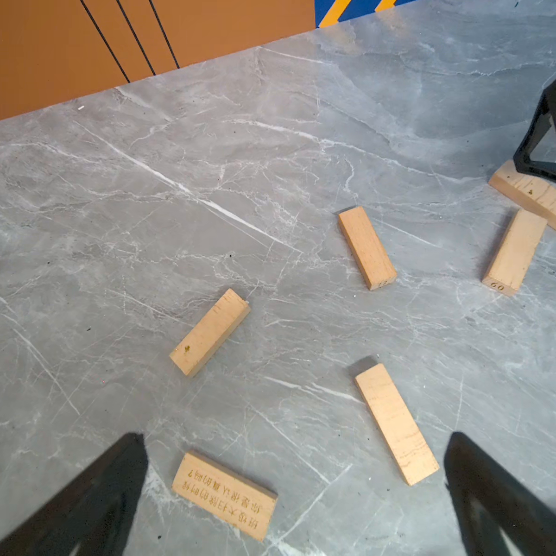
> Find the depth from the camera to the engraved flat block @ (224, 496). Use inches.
~8.7 inches
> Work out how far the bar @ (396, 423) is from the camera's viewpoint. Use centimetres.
~22.8 centimetres
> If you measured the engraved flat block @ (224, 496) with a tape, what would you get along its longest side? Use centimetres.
~7.5 centimetres
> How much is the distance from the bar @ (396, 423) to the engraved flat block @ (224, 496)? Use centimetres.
~13.3 centimetres
